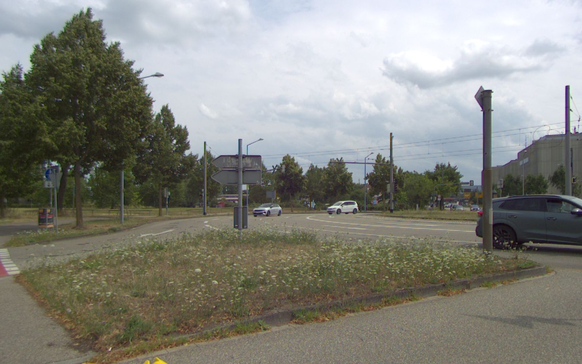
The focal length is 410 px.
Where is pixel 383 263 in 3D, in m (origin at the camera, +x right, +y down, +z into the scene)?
(1.74, 1.48, 7.83)

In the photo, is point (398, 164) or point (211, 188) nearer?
point (211, 188)

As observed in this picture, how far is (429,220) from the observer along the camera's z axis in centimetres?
2415

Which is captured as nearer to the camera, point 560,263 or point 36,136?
point 560,263

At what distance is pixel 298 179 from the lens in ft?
220

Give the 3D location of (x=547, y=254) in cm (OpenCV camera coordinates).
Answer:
(660, 181, 1093)

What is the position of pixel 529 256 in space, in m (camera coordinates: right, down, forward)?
(5.97, 1.81, 10.58)

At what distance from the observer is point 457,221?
13.7 m

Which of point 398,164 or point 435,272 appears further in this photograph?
point 398,164

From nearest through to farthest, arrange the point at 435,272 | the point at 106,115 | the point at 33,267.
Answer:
the point at 435,272 → the point at 33,267 → the point at 106,115

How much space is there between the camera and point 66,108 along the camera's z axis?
2089 centimetres

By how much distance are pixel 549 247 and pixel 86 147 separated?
22398 millimetres

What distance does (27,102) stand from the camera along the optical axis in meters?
19.9

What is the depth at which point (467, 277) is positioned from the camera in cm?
708

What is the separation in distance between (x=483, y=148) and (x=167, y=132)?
36.7 m

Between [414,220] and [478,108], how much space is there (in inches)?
633

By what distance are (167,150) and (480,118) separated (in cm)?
3404

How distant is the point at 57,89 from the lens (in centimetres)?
2058

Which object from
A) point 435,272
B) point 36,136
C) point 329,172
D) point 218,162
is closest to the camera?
point 435,272

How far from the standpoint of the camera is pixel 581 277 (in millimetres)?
7876

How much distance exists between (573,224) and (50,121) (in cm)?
2179

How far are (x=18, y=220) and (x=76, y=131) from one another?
38.0 ft

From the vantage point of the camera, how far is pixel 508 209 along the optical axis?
12.7 meters
